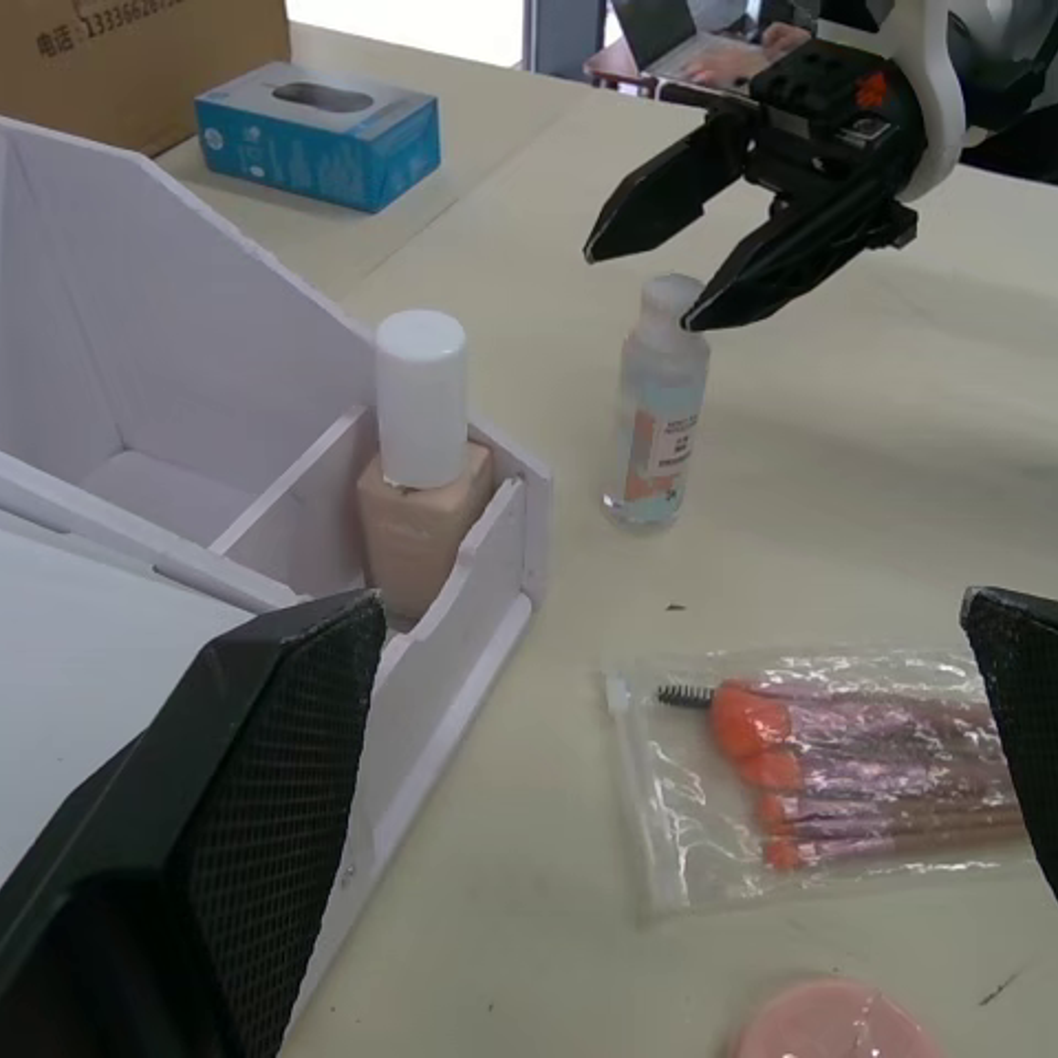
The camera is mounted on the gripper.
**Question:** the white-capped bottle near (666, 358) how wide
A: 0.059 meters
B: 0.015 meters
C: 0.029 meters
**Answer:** C

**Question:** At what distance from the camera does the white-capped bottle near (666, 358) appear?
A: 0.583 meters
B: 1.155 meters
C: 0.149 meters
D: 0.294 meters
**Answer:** D

